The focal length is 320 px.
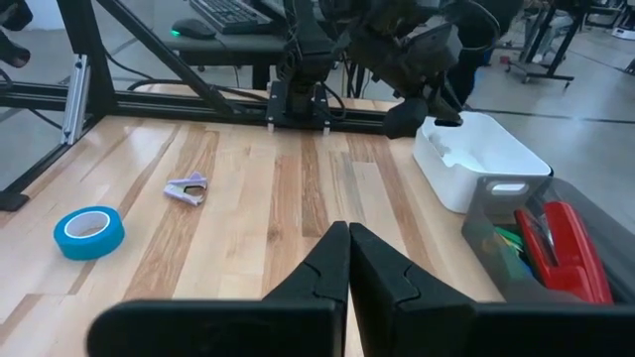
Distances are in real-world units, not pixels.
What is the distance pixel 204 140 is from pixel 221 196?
0.160 metres

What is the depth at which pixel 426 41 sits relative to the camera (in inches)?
15.84

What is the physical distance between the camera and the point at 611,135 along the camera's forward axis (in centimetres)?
298.6

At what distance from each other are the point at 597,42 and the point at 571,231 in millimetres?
6888

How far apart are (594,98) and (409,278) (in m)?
4.970

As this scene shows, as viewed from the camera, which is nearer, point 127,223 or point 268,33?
point 127,223

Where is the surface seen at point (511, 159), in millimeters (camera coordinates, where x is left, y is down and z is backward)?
(-308, -34, -512)

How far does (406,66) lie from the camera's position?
1.414ft

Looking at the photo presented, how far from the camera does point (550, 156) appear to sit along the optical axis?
99.73 inches

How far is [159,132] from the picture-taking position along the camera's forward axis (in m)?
0.568

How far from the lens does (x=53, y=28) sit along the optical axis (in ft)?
11.105

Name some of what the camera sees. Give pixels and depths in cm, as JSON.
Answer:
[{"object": "pale staple remover", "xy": [187, 186], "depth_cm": 44.5}]

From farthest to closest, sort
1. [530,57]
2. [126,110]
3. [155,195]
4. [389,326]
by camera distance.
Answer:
[530,57] → [126,110] → [155,195] → [389,326]

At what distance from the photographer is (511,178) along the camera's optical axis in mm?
429

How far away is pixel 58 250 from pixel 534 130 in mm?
3415

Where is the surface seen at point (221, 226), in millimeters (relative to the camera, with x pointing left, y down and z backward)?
(121, 58, -405)

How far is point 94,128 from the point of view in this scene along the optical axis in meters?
0.555
